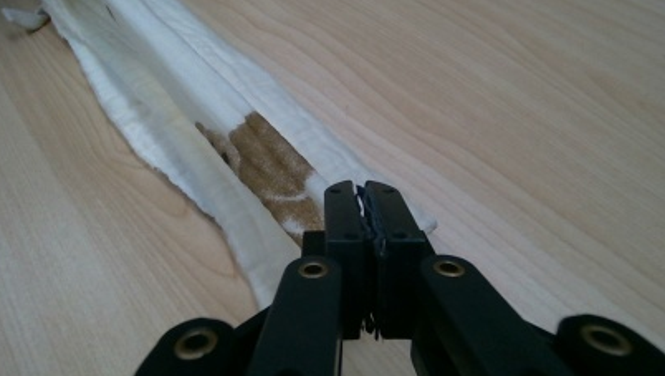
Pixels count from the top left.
**Give me the depth of the towel at pixel column 169, row 78. I need it in cm. A rough figure will do. Just the number.**
20

**What's the depth to the spot at pixel column 588, row 111? I need it in cm. A rough figure will do. Just the number.**
21

**What depth does the camera see the spot at pixel column 498, row 130 at? I need it in cm. A rough figure will do. Just the number.**
20

**depth from camera for the spot at pixel column 488, row 292
I need it in cm. A rough figure will do. Just the number.**
6

**Along the viewing direction, how far away is the spot at pixel column 225, row 176? I need it in cm. A rough figure will do. Just the number.**
17

**The spot at pixel column 588, row 111 is how far from the towel at pixel column 169, row 78? I need it in cm. A rough figure will do. Just the number.**
24

**Find the distance between the spot at pixel column 316, row 32 and the camera. I need it in cm. A rough figure will do. Just the number.**
24

**Judging from the image, how far is the spot at pixel column 316, row 32 from the spot at pixel column 498, row 130? I need it in cm. A rough figure will do. Just the number.**
13

